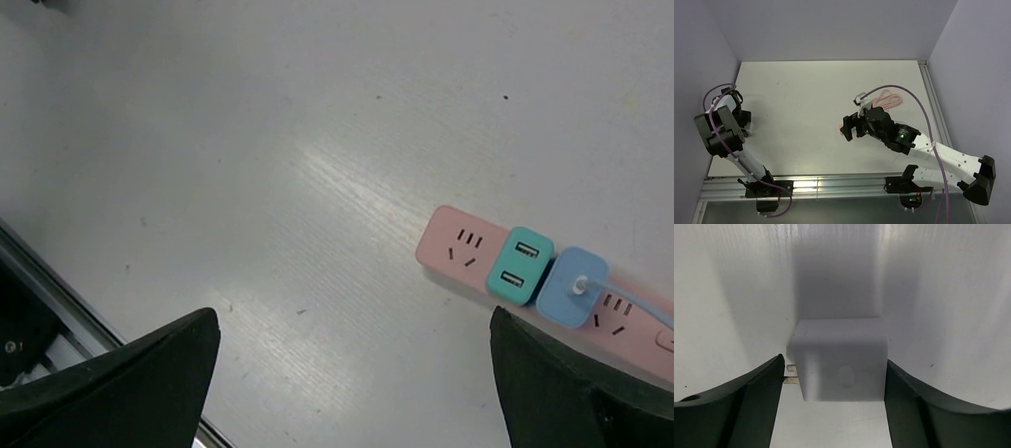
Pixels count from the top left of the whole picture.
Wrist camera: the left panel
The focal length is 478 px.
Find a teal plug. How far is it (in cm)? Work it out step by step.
Position in the image: (517, 265)
Opposite edges: (504, 298), (536, 233)
Apparent size = sqrt((536 - 504)^2 + (298 - 233)^2) = 72 px
Actual size ≈ 4.0 cm
Distance from the camera = focal length * actual size / apparent size = 478 * 4.0 / 72 = 26.6 cm
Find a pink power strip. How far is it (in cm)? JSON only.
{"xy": [463, 242], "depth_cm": 31.6}
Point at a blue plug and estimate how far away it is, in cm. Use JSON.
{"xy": [568, 290], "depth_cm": 25.5}
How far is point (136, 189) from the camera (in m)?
0.414
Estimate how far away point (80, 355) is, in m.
0.393
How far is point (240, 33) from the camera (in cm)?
42.1
